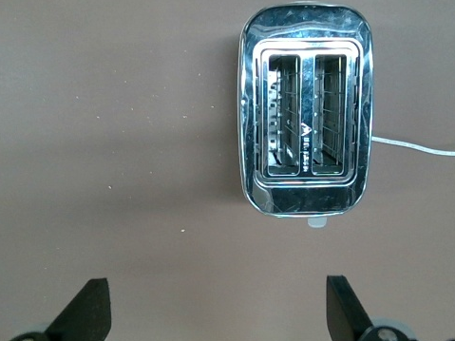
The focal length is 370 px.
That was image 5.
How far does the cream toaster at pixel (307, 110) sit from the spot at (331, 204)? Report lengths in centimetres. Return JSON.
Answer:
{"result_cm": 11.6}
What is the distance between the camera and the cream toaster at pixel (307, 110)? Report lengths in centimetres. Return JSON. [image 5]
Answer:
{"result_cm": 41.1}
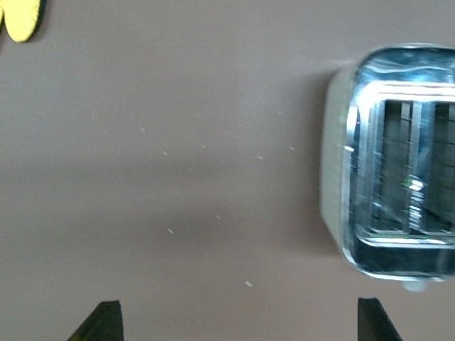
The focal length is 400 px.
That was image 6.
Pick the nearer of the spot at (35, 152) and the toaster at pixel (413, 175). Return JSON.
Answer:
{"result": "toaster at pixel (413, 175)"}
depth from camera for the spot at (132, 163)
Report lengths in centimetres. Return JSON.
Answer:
{"result_cm": 60.9}
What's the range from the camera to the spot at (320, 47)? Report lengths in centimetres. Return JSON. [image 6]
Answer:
{"result_cm": 55.9}
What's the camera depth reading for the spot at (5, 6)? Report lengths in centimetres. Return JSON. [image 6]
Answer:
{"result_cm": 58.6}
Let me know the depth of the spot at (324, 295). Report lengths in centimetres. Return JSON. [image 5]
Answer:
{"result_cm": 66.6}
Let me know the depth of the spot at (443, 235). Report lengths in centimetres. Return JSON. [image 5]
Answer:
{"result_cm": 63.2}
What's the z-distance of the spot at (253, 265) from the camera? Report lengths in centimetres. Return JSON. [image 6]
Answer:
{"result_cm": 61.3}
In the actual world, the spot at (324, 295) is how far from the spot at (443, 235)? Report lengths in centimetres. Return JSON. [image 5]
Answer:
{"result_cm": 23.4}
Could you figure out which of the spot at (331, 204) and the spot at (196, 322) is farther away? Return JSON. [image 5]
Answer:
{"result": "spot at (196, 322)"}
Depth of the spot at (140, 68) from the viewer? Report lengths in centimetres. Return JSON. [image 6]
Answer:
{"result_cm": 58.9}
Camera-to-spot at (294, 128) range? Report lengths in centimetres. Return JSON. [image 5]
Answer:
{"result_cm": 43.4}
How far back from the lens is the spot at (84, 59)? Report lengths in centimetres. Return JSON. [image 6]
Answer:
{"result_cm": 59.6}
